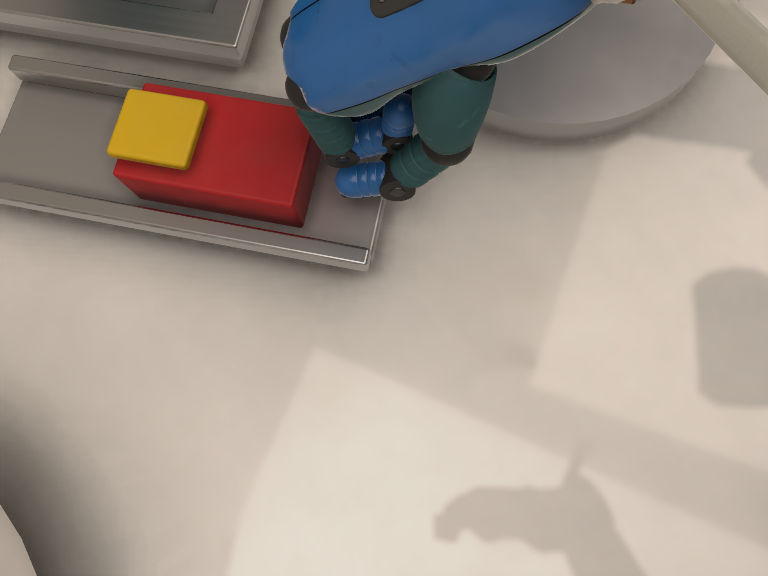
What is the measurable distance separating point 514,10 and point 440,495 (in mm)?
207

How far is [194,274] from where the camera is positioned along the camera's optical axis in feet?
0.957

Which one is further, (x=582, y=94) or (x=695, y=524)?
(x=582, y=94)

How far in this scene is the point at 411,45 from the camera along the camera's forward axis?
6.60 inches

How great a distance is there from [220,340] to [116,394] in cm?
5.8

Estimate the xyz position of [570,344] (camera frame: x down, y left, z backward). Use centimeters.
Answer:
(2.9, -9.5, -27.6)

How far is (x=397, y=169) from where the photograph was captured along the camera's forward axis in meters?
0.238

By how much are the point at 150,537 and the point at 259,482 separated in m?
0.057

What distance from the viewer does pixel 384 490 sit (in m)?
0.261

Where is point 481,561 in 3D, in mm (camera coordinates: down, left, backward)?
(127, -45, -252)

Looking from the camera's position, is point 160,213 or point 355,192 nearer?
point 355,192

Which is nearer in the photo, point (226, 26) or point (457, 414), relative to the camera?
point (457, 414)

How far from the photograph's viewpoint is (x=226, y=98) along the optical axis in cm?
26.7

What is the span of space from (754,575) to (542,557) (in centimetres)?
9.5

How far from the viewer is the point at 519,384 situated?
0.891 ft

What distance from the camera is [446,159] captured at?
0.222 metres

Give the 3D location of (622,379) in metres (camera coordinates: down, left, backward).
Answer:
(0.046, -0.119, -0.270)

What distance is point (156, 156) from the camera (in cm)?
25.4

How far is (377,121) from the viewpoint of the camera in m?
0.232

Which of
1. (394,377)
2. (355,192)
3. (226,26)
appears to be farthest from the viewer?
(226,26)

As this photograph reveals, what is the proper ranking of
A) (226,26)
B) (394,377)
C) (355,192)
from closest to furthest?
(355,192)
(394,377)
(226,26)

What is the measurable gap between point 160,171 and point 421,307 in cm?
14.4

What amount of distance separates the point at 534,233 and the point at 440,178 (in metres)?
0.059
